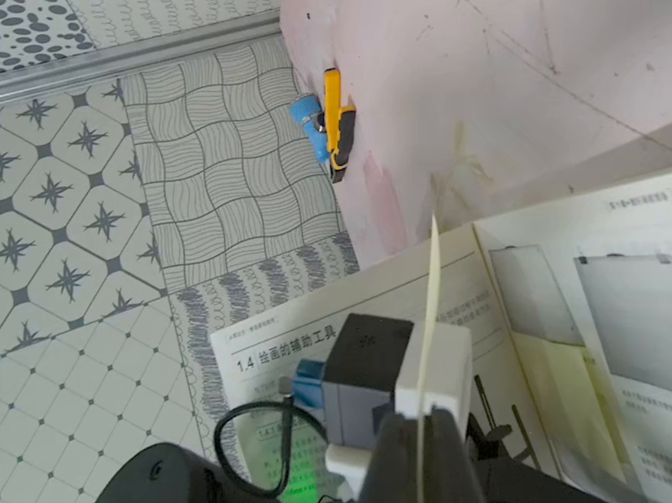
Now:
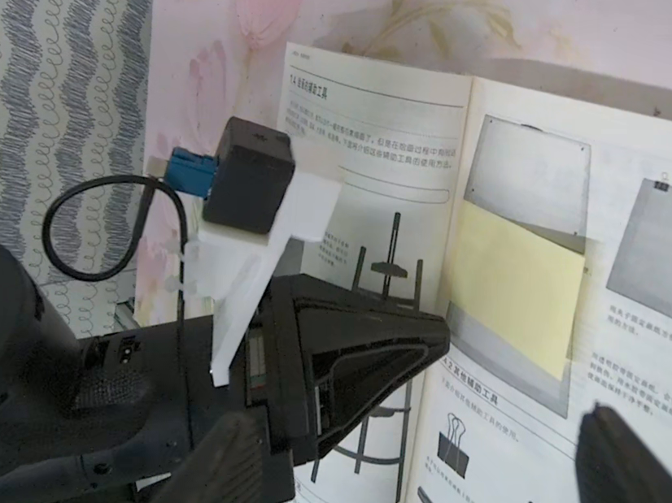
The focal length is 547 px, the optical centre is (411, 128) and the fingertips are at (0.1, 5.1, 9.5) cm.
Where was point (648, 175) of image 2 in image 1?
[573, 254]
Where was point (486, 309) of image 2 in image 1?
[567, 433]
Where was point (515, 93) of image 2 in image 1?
[492, 222]
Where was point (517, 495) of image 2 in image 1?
out of view
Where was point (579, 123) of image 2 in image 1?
[526, 228]
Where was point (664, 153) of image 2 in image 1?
[570, 230]
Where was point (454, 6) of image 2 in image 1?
[453, 169]
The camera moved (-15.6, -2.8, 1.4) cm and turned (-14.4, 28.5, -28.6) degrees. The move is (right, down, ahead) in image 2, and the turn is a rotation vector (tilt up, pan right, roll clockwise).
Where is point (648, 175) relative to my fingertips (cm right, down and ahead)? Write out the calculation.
Match in image 1: (573, 254)
Lens distortion: small
Without the rotation = (573, 254) rotated by (14.4, -28.5, 28.6) degrees = (260, 110)
Disparity in x = 260 - 648 = -388 px
Pixels from centre = 260 - 411 = -151 px
Depth = (focal length · move right - pixels from centre · move ahead) / disparity = (547 · (-15.6) - (-151) · 1.4) / (-388) = (-8533.2 - (-211.4)) / (-388) = -8321.8 / (-388) = 21.4 cm
Right of the camera = (x - centre x) · depth / focal length = (648 - 411) · 21.4 / 547 = 9.3 cm
Down from the camera = (y - centre y) · depth / focal length = (175 - 128) · 21.4 / 547 = 1.8 cm
Offset = (right, down, depth) - fingertips = (9.3, 1.8, 21.4) - (0.1, 5.1, 9.5) = (9.2, -3.3, 11.9) cm
Between the fingers? no
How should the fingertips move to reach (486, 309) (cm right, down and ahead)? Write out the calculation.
Match in image 1: (567, 433)
Lens distortion: small
Without the rotation = (567, 433) rotated by (14.4, -28.5, 28.6) degrees = (173, 252)
Disparity in x = 173 - 486 = -313 px
Pixels from centre = 173 - 411 = -238 px
Depth = (focal length · move right - pixels from centre · move ahead) / disparity = (547 · (-15.6) - (-238) · 1.4) / (-313) = (-8533.2 - (-333.2)) / (-313) = -8200 / (-313) = 26.2 cm
Right of the camera ≈ 3.6 cm
Down from the camera ≈ 8.1 cm
Offset = (right, down, depth) - fingertips = (3.6, 8.1, 26.2) - (0.1, 5.1, 9.5) = (3.5, 3.0, 16.7) cm
Between the fingers? no
